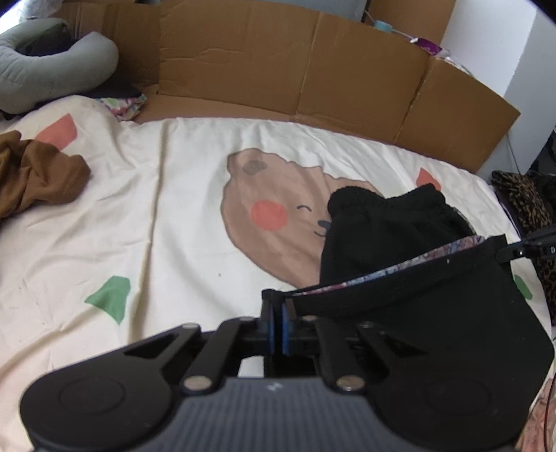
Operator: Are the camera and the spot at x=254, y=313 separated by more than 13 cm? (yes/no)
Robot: yes
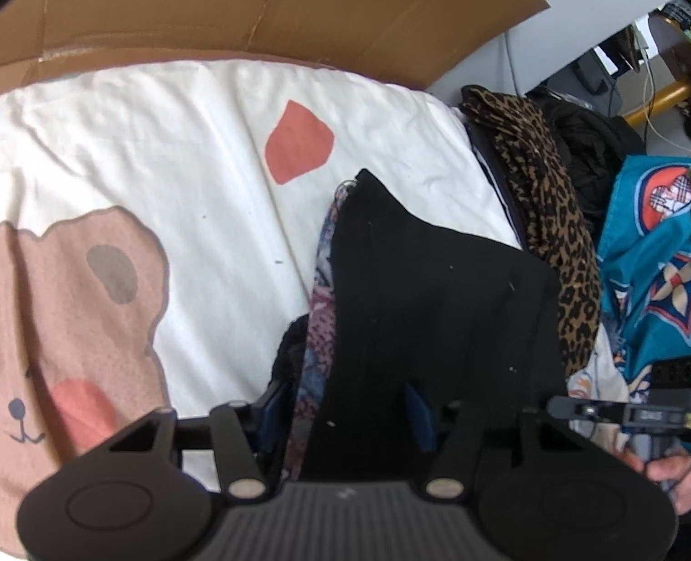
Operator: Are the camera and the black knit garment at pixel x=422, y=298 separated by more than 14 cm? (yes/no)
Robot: yes
